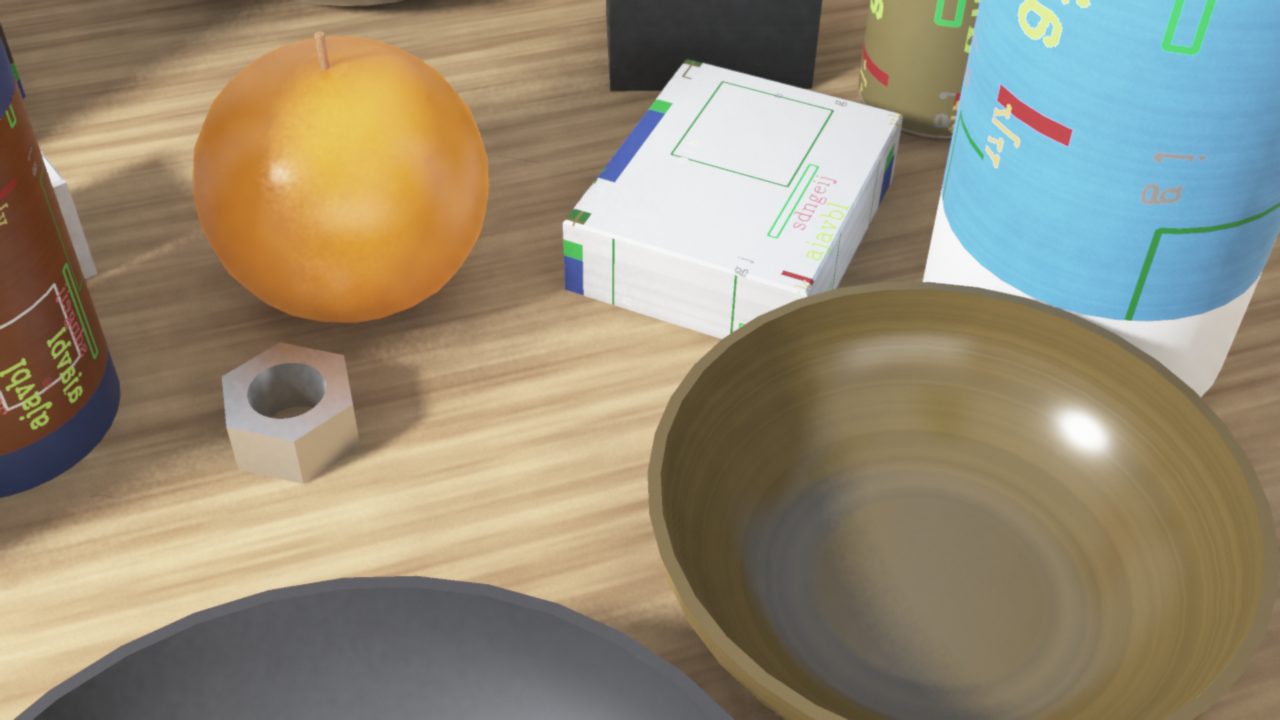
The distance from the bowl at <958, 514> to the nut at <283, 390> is 18.2 centimeters.
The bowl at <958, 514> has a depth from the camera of 37.0 centimeters.
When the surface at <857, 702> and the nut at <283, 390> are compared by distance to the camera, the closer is the surface at <857, 702>.
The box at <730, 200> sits 42.1 centimeters from the camera.
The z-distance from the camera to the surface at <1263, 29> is 30.8 centimeters.
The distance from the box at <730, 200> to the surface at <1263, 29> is 15.7 centimeters.
